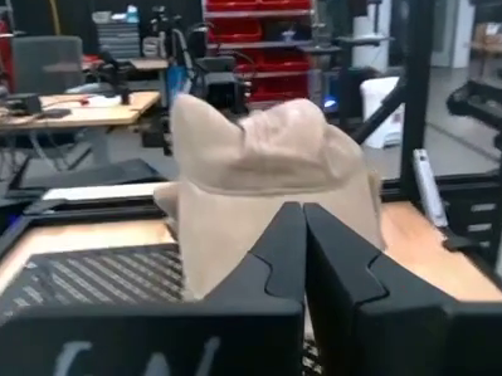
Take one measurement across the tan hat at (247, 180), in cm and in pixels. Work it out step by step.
True size: about 18.3 cm
Endpoints: (158, 205), (360, 149)
Size in pixels = sqrt((360 - 158)^2 + (205 - 149)^2) = 210 px
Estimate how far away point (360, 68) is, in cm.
419.0
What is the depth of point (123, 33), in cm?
439.1
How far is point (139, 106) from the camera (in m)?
2.102
